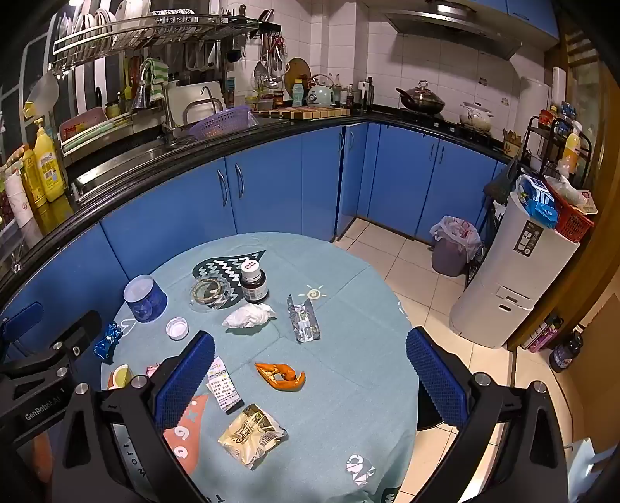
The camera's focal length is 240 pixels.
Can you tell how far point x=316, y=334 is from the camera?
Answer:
0.356 m
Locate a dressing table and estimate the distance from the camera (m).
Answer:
not visible
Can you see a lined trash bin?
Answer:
yes
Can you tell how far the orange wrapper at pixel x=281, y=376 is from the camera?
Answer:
0.299 m
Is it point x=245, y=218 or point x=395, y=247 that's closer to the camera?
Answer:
point x=245, y=218
